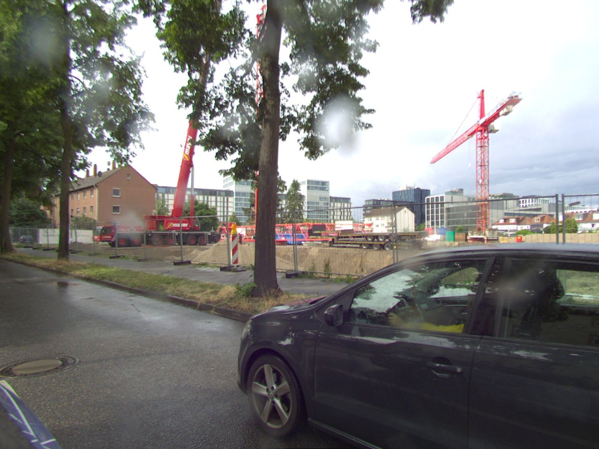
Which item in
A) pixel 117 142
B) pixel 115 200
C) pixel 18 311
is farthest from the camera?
pixel 115 200

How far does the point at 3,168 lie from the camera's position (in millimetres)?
28199

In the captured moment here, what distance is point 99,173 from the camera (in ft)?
212

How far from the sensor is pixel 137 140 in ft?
60.1

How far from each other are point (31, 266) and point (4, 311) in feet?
40.5

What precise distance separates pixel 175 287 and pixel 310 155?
4.76m

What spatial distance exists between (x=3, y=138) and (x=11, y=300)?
1926 centimetres

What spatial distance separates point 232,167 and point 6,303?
225 inches

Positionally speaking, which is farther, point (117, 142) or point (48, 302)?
point (117, 142)

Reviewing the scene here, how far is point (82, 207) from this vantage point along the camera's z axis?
65.6 meters

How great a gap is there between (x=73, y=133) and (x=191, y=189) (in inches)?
1326

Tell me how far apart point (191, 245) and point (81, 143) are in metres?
33.3

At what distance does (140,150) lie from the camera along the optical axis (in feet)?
61.5

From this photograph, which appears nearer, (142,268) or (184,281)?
(184,281)

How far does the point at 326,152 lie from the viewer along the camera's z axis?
9.35m

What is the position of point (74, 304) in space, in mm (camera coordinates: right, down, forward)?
(-4768, 1655, 8097)

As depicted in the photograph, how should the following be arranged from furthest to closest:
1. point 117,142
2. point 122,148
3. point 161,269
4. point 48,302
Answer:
point 122,148
point 117,142
point 161,269
point 48,302

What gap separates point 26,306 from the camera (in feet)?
25.6

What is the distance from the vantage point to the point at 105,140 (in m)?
19.8

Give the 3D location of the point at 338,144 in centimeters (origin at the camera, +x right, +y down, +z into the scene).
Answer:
(92, -186, 890)

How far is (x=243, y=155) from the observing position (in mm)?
9722

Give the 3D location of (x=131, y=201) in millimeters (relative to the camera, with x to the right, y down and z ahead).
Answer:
(-28473, -3734, 64507)

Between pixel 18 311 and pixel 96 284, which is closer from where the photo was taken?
pixel 18 311
